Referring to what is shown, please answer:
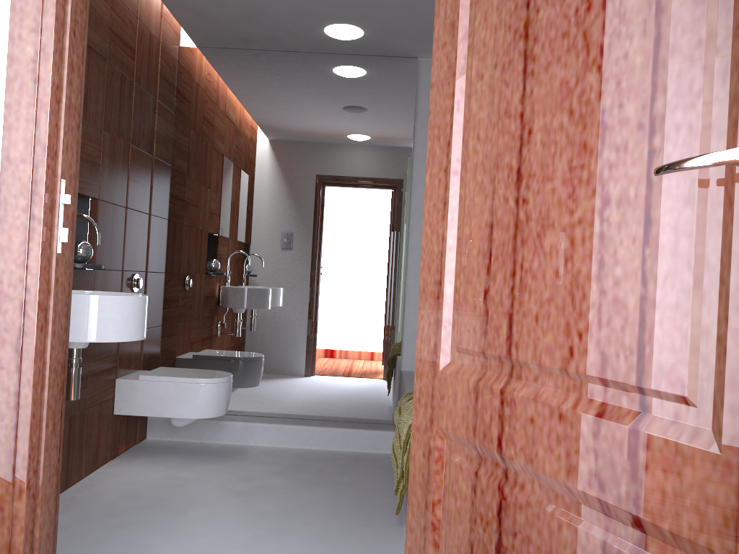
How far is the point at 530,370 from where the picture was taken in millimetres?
850

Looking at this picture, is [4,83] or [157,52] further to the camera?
[157,52]

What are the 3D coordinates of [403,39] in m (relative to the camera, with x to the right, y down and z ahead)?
(0.19, -1.32, 3.55)

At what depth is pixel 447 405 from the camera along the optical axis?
1.02 meters

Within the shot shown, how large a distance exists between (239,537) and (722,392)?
212cm

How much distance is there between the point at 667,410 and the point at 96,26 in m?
2.88

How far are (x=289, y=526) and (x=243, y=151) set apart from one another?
7.30 feet

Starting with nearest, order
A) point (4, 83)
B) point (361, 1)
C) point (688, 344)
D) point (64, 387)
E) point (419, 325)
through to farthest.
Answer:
point (688, 344) < point (419, 325) < point (4, 83) < point (64, 387) < point (361, 1)

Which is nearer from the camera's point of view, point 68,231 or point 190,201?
point 68,231

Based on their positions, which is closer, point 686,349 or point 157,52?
point 686,349

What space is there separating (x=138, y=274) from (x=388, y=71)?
1.86 metres

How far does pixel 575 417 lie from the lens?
0.76 m

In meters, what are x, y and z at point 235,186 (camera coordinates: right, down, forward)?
(-0.80, -0.54, 3.82)

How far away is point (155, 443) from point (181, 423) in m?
0.38

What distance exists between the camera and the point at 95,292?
260 centimetres

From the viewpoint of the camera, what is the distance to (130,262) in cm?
330

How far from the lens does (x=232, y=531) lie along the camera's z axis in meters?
2.41

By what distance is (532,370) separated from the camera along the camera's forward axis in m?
0.85

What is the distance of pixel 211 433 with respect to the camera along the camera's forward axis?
3653mm

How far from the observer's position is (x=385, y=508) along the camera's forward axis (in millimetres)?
2741

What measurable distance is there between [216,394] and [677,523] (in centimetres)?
285

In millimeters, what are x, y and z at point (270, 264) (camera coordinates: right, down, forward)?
(-588, -75, 3817)

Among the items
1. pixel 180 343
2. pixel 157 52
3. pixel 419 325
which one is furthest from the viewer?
pixel 180 343
